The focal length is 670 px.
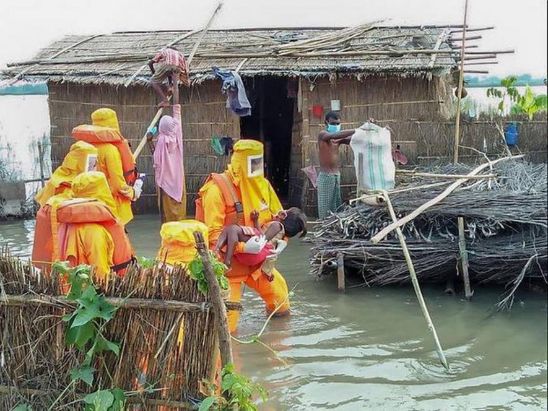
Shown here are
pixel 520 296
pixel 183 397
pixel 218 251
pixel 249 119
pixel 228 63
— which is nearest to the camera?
pixel 183 397

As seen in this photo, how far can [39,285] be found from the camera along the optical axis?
333cm

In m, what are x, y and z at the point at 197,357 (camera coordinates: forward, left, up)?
(3.14, 0.36, -0.71)

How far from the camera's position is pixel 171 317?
3139mm

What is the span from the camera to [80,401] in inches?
128

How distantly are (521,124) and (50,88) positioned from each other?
785 cm

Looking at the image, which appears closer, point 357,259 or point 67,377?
point 67,377

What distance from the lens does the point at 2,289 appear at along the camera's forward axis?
332 cm

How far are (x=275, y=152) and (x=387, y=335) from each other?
9060mm

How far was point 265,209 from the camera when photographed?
219 inches

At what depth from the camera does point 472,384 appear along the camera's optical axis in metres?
4.76

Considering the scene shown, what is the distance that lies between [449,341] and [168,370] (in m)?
3.15

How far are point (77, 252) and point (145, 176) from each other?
24.8 feet

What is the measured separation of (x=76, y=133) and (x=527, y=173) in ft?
16.0

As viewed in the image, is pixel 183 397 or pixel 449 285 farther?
pixel 449 285

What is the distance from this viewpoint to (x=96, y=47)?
12656 millimetres

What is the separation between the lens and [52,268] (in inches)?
129

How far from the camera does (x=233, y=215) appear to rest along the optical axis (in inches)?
209

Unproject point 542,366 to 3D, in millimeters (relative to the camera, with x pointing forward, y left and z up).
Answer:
(4879, -1938, -1166)

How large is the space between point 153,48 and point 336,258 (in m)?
6.75

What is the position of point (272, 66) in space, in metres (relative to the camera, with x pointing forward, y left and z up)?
(10.47, 0.03, 2.16)

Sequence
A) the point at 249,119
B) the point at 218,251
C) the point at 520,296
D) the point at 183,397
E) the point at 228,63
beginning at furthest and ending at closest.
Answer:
1. the point at 249,119
2. the point at 228,63
3. the point at 520,296
4. the point at 218,251
5. the point at 183,397

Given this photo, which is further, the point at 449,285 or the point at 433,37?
the point at 433,37
